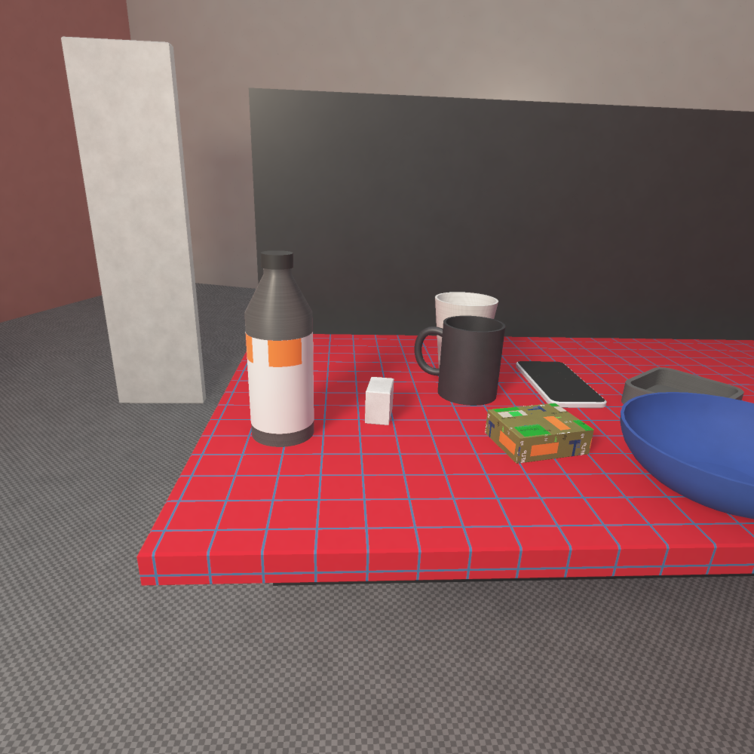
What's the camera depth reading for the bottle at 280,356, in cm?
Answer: 48.8 centimeters
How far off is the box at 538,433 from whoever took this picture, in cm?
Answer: 50.7 centimeters
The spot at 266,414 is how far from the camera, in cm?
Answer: 51.1 centimeters
